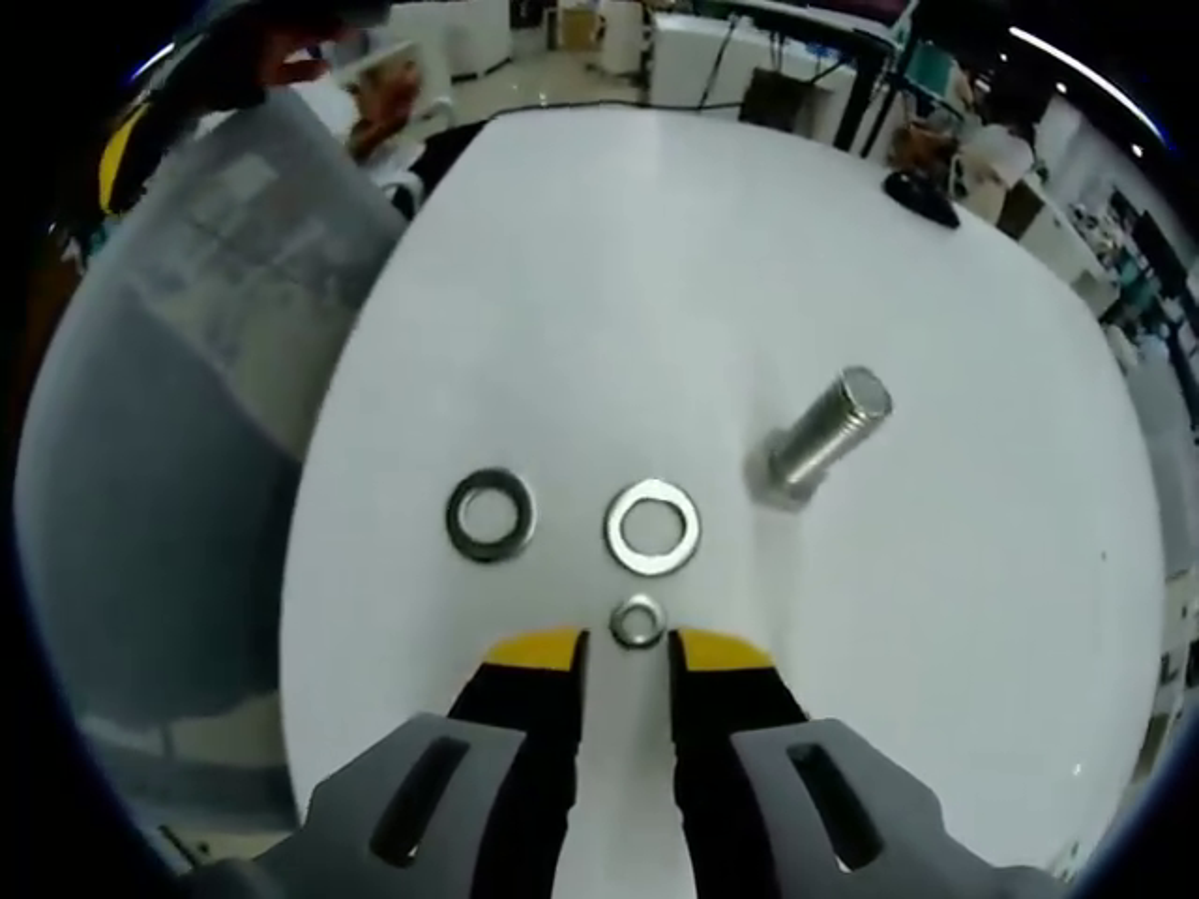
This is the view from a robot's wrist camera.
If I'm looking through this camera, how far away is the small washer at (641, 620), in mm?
129
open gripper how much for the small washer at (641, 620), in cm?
1.9
